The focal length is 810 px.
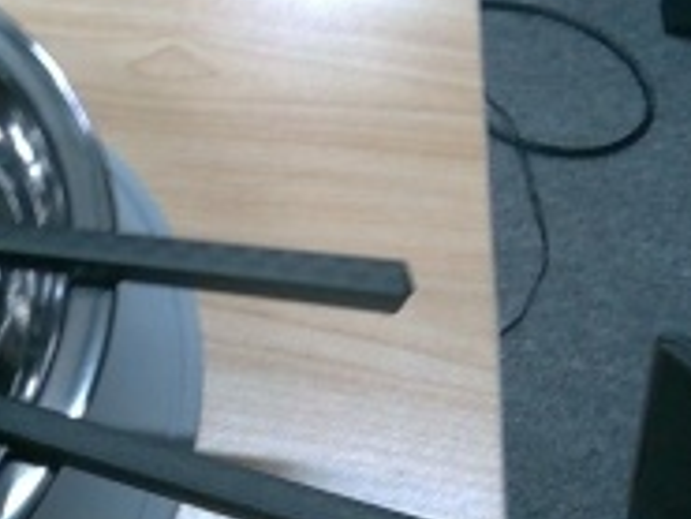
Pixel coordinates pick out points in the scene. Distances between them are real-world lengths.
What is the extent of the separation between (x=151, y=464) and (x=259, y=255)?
0.103ft

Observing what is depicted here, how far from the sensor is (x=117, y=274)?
108 millimetres

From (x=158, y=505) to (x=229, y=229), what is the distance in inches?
2.53

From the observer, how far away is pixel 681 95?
1.18m

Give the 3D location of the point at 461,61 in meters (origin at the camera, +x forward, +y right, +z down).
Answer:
(0.219, 0.028, -0.050)

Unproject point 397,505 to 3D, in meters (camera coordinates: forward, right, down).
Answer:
(0.154, 0.010, 0.047)

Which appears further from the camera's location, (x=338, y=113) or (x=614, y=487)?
(x=614, y=487)

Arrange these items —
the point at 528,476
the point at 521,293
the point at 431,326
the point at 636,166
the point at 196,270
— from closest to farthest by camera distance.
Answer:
the point at 196,270 < the point at 431,326 < the point at 528,476 < the point at 521,293 < the point at 636,166

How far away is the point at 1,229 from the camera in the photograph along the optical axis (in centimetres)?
10.7

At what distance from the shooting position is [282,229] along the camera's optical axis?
0.18 meters

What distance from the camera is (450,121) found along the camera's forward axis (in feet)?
0.68

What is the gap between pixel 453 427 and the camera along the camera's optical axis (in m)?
0.17

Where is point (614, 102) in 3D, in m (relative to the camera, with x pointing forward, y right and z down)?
(1.147, 0.344, -0.202)

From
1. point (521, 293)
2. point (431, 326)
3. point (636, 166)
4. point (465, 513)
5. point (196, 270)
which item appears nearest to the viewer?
point (196, 270)

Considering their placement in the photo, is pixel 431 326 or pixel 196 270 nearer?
pixel 196 270

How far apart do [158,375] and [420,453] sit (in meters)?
0.05

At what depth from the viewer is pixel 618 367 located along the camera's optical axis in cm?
93.8

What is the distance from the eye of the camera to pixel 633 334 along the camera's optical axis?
964 millimetres

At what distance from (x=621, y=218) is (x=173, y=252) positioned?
100.4cm

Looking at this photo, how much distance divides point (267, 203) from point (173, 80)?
0.04 m

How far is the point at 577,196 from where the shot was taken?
1055 millimetres
